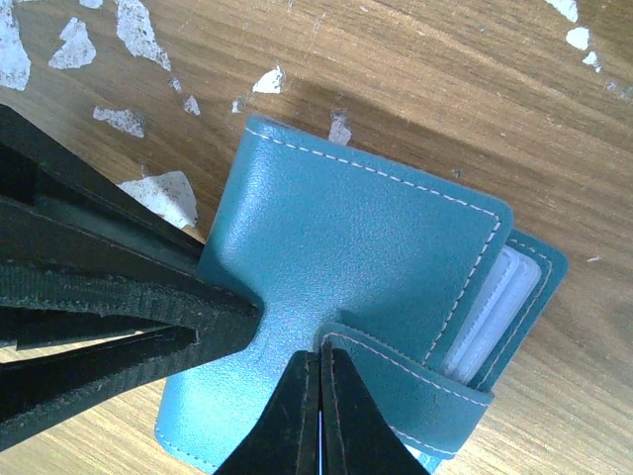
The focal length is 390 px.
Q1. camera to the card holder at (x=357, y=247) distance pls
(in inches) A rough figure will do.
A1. 4 inches

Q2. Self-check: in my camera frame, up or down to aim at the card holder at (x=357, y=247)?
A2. up

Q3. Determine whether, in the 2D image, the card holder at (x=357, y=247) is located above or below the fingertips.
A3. above

